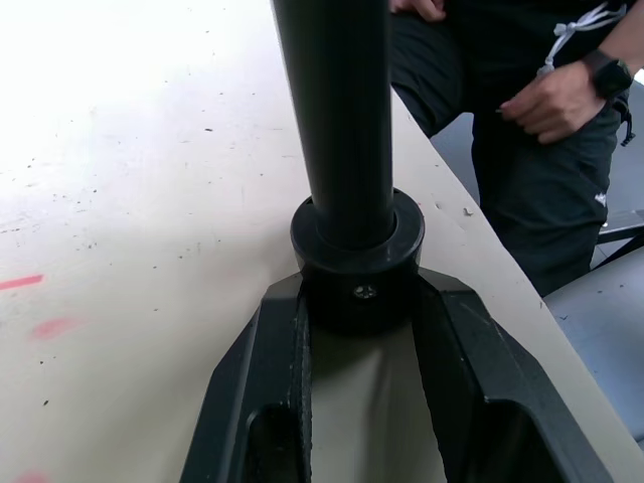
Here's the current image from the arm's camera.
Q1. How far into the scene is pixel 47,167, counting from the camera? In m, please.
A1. 0.128

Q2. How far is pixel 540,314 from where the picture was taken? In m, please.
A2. 0.100

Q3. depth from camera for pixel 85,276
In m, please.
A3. 0.103

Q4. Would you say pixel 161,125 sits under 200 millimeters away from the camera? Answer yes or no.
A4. yes

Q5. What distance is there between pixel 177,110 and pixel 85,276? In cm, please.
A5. 7.2

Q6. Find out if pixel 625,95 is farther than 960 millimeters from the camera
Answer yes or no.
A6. no

